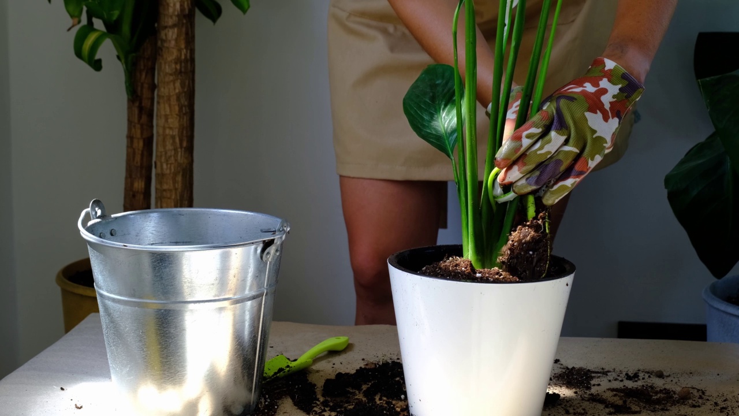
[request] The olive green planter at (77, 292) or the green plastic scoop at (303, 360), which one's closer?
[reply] Looks like the green plastic scoop.
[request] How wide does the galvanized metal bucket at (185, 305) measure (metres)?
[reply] 0.23 metres wide.
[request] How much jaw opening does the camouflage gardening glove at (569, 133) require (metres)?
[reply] 0.09 metres
